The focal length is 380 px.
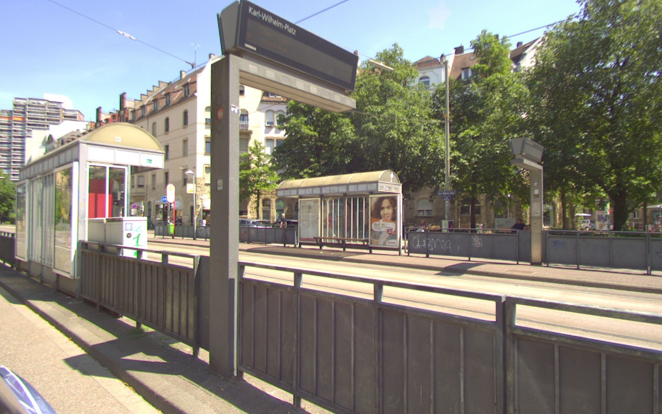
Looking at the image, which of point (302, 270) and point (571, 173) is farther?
point (571, 173)

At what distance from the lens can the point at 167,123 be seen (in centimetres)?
4893

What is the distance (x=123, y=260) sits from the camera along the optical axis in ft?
16.1

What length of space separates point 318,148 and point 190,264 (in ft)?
65.3

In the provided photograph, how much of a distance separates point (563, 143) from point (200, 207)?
37234 millimetres

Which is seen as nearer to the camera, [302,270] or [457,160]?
[302,270]

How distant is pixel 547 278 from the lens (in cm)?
856

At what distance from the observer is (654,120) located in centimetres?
2006

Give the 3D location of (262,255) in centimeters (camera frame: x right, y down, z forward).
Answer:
(-279, 189, 1554)

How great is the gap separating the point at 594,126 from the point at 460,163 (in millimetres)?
7607

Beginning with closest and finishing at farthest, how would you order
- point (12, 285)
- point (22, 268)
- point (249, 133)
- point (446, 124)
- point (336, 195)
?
1. point (12, 285)
2. point (22, 268)
3. point (336, 195)
4. point (446, 124)
5. point (249, 133)

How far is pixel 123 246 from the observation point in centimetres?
497

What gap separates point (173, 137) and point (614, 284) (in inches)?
1913

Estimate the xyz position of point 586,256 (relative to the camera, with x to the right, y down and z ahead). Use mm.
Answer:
(6479, 1212, 9673)

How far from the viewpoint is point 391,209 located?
13539mm

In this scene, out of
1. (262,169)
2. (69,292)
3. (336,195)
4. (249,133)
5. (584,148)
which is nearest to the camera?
(69,292)

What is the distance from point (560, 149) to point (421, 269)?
1048cm

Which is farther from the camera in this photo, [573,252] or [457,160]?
[457,160]

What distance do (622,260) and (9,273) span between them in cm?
1519

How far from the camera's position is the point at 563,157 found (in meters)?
16.9

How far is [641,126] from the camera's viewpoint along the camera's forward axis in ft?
54.0

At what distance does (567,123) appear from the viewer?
59.9ft

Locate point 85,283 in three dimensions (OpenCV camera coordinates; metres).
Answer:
(-3.91, 1.17, 6.11)
